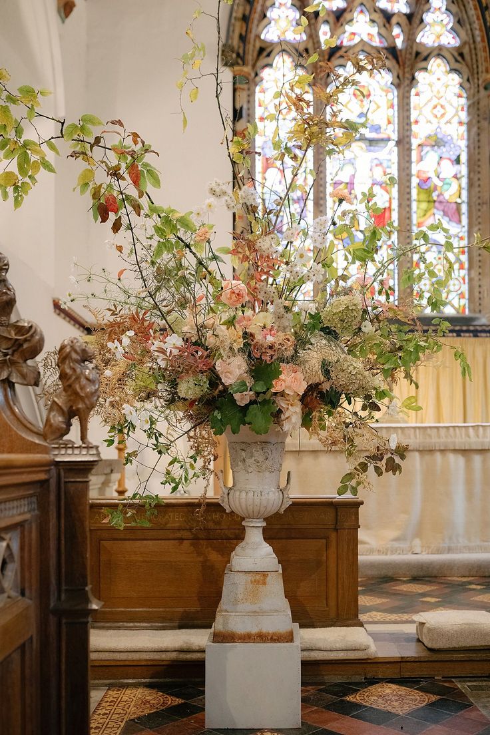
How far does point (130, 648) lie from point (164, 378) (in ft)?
3.85

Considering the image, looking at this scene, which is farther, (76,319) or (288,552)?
(76,319)

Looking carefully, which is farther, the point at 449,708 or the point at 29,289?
the point at 29,289

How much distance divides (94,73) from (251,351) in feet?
21.0

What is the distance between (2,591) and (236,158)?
1.48 metres

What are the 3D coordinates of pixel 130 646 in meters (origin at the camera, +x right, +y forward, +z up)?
(-0.43, 2.87, -1.05)

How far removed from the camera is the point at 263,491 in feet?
7.91

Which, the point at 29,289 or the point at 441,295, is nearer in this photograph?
the point at 441,295

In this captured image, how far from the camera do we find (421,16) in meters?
9.07

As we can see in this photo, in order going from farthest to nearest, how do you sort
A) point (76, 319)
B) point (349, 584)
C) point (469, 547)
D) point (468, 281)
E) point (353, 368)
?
point (468, 281) → point (76, 319) → point (469, 547) → point (349, 584) → point (353, 368)

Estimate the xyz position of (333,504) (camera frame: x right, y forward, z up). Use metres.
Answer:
(0.36, 3.09, -0.56)

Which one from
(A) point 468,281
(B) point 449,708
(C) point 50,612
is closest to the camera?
(C) point 50,612

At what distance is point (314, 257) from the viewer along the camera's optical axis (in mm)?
2412

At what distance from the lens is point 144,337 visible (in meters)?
2.26

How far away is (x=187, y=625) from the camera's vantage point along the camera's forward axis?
308 cm

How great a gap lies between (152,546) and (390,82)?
7.50m

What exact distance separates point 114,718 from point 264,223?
166 centimetres

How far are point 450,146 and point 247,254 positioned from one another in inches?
296

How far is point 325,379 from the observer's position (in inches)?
88.7

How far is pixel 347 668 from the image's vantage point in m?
2.89

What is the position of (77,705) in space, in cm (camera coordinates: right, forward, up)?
(-33, 151, -67)

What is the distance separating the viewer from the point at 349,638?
291 cm

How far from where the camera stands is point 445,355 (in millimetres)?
8312
